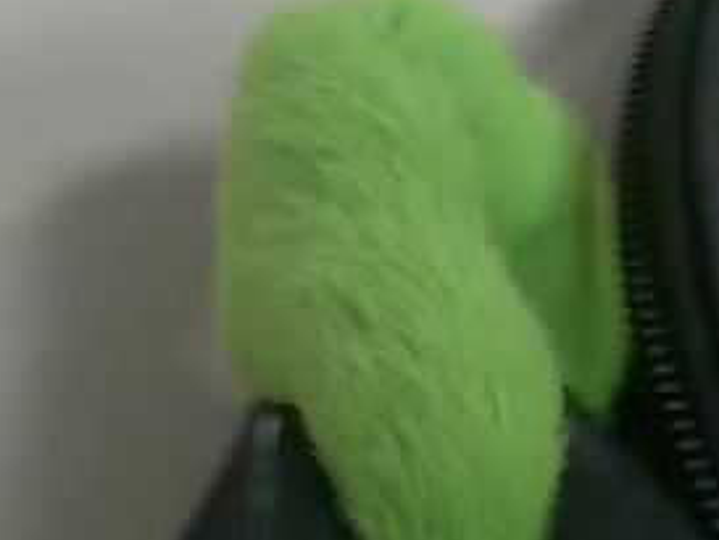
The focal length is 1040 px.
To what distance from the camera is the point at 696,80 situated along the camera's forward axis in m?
0.10

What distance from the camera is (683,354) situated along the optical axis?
0.09m

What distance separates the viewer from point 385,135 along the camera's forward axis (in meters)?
0.08

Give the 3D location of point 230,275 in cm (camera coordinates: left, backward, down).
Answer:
(1.0, -8.1, 0.1)

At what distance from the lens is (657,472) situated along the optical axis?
0.09 metres

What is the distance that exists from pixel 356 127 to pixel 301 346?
19mm

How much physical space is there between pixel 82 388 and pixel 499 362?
0.05 meters

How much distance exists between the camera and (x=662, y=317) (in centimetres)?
8.8

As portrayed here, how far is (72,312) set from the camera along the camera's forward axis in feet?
0.35

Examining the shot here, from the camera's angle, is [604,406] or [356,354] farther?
[604,406]

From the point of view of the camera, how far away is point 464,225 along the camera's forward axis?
7.9cm

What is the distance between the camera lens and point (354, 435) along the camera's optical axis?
0.226 ft

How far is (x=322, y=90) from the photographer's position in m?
0.09

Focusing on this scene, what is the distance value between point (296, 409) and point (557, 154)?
3.9 cm

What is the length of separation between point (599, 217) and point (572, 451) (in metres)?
0.03

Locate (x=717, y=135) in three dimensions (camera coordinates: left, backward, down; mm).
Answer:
(-33, -97, -12)

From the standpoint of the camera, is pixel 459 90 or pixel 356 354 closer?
pixel 356 354

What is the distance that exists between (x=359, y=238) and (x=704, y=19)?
52 millimetres

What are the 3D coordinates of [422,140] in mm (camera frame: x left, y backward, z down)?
(-5, -82, -10)

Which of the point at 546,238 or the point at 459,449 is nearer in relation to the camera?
the point at 459,449
